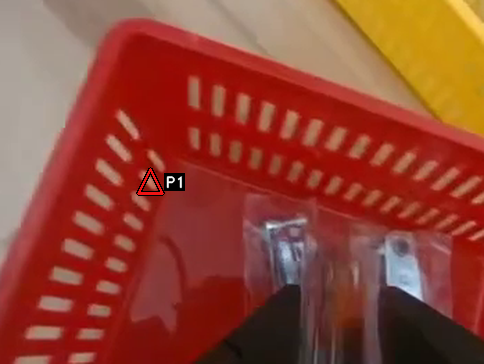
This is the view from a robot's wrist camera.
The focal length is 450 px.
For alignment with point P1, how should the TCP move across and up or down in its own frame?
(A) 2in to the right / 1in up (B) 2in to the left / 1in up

B

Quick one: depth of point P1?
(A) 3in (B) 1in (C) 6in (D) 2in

C

